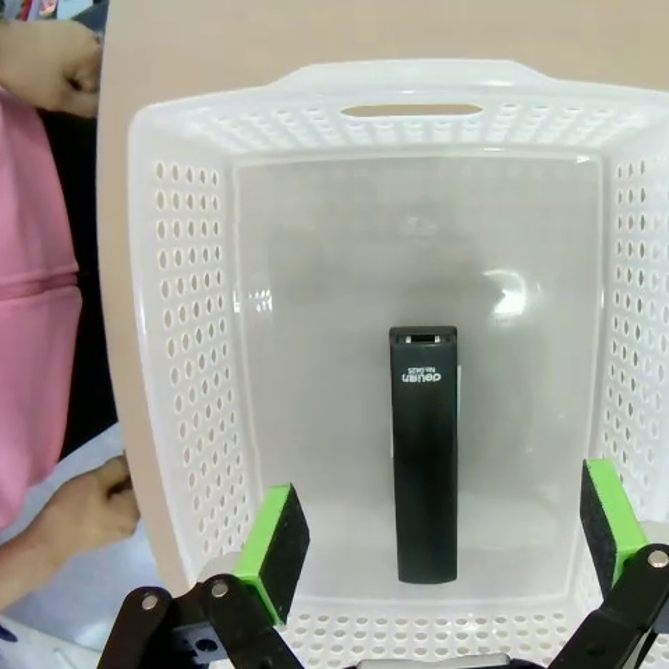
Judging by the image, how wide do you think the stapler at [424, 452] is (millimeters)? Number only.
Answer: 28
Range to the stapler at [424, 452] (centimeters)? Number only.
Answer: 21.4
